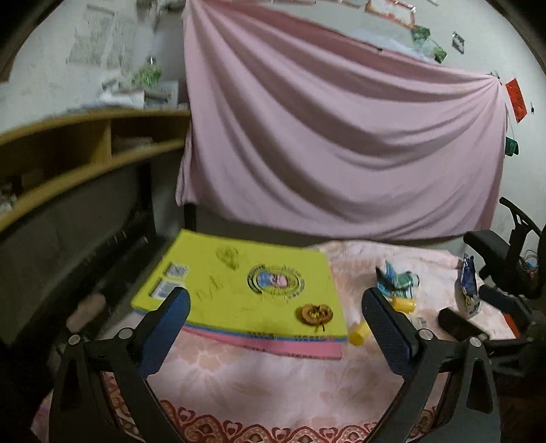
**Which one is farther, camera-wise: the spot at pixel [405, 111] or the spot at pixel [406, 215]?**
Probably the spot at pixel [406, 215].

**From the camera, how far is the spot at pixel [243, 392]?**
Roughly 11.8 centimetres from the viewpoint.

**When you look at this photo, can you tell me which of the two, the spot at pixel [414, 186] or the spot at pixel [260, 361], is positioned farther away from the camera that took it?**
The spot at pixel [414, 186] is farther.

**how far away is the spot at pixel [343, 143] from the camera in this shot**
79.7 centimetres from the camera.

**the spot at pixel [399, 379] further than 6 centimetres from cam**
yes

